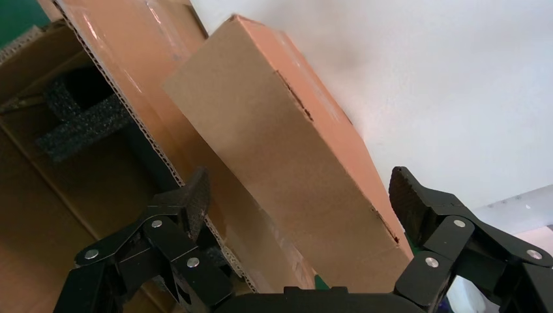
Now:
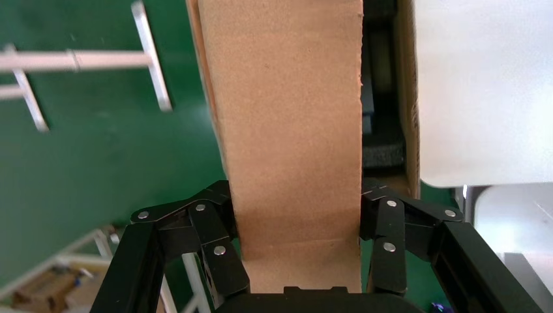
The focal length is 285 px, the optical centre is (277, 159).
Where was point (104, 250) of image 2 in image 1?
out of view
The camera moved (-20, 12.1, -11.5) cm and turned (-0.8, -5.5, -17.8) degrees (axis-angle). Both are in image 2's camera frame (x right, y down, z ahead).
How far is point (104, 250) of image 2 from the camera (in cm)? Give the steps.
Match in image 1: out of view, so can't triangulate
Depth: about 164.0 cm
